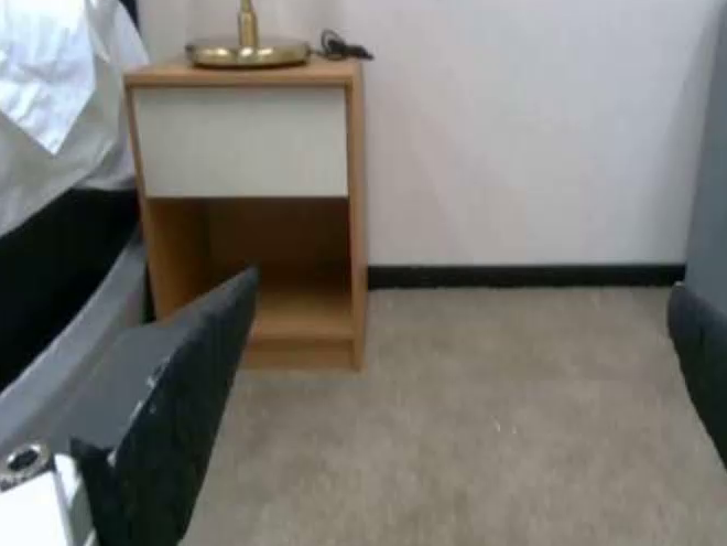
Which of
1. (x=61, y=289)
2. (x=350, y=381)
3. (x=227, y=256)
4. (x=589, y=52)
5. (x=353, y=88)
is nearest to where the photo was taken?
(x=61, y=289)

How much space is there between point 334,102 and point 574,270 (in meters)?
0.73

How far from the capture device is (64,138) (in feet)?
2.40

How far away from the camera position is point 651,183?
1259mm

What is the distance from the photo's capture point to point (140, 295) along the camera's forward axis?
3.419ft

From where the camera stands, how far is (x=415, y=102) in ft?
4.14

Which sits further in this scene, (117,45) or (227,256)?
(227,256)

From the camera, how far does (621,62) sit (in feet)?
3.92

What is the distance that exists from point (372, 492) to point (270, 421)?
0.785 feet

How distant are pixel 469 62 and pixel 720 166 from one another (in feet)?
1.97

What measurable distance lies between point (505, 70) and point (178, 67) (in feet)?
2.29

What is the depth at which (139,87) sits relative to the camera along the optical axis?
0.96 m

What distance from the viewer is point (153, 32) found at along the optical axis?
126.2cm

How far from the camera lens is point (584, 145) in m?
1.25

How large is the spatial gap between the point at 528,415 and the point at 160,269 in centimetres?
72.3

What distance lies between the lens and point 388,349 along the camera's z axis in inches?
45.06

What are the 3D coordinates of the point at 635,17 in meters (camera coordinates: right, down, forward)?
(0.621, -0.437, 1.169)

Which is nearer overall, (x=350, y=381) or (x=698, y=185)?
(x=350, y=381)

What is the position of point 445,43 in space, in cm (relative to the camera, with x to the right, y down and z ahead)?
(19.3, -39.3, 122.6)

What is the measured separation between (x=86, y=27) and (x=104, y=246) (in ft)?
1.09

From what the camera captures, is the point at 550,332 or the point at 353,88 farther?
the point at 550,332

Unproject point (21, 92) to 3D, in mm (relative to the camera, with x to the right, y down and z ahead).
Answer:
(-408, -162, 695)

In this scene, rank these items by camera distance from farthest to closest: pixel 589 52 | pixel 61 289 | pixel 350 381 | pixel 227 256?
1. pixel 227 256
2. pixel 589 52
3. pixel 350 381
4. pixel 61 289
